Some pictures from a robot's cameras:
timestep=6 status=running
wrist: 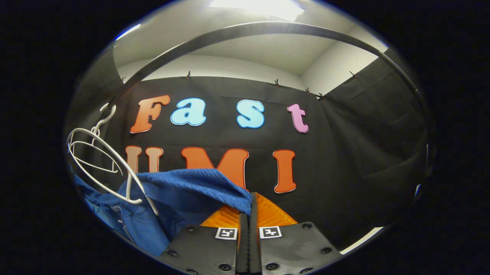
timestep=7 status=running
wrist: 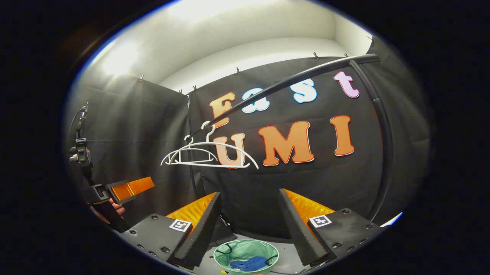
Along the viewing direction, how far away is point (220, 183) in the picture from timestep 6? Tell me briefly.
About 128 millimetres from the camera.
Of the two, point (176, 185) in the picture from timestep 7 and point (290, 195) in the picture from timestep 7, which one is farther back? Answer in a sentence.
The more distant is point (176, 185) in the picture from timestep 7.
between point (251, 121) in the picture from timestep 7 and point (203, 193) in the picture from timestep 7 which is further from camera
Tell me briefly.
Point (203, 193) in the picture from timestep 7, I'd say.
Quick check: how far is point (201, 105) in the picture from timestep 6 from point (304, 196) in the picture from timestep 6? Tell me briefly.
Roughly 841 millimetres in a straight line.
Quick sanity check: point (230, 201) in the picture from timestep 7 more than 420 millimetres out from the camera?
Yes
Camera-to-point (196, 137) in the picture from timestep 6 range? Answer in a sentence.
That's 582 millimetres.
